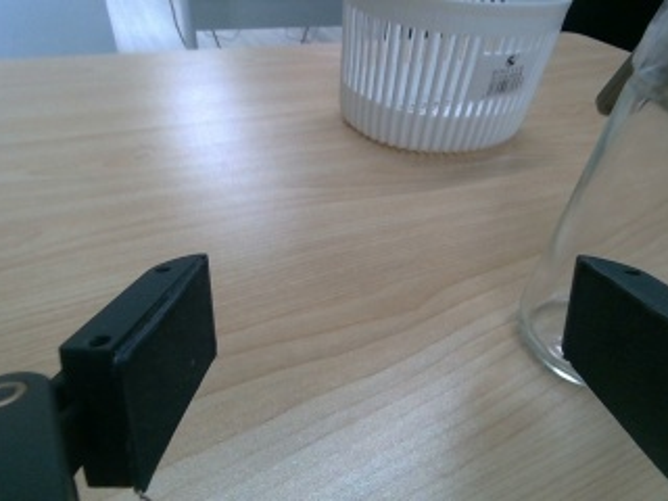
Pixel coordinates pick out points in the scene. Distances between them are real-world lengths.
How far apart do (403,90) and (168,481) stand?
0.25 metres

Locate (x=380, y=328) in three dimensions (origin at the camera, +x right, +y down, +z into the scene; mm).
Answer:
(21, 34, 198)

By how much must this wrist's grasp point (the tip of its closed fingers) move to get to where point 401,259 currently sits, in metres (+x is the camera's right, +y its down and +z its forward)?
(0.021, -0.003, 0.120)

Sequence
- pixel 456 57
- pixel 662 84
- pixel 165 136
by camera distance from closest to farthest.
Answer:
pixel 662 84 → pixel 456 57 → pixel 165 136

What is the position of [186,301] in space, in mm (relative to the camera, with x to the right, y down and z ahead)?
(-28, 10, 87)

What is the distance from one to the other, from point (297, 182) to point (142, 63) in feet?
0.78

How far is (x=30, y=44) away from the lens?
139.6 cm

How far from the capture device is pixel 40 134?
0.30 meters

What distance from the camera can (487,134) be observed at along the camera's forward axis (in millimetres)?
317

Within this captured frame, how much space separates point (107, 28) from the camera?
4.847ft

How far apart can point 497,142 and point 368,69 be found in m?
0.11

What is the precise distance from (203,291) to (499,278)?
0.17 metres

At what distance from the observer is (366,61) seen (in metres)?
0.29

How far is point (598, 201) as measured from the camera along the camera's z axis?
0.466 feet

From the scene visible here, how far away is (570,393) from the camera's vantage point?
17.7cm

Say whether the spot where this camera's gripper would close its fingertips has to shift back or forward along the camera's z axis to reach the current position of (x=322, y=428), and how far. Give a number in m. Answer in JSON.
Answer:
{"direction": "forward", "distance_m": 0.048}

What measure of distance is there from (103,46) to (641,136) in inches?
68.07

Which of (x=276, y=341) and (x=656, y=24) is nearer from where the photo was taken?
(x=656, y=24)

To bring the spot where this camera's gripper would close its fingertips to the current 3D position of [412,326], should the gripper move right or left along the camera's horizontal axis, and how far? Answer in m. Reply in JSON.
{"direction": "right", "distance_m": 0.021}

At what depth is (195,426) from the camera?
15.9 centimetres

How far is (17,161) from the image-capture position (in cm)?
27.9

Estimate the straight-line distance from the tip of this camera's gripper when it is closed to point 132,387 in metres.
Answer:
0.06

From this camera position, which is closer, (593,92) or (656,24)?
(656,24)

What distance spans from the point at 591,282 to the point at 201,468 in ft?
0.42

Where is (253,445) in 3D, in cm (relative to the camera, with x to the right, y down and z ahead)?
(-2.7, 6.6, 15.5)

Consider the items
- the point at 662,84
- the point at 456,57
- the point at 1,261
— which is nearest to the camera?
the point at 662,84
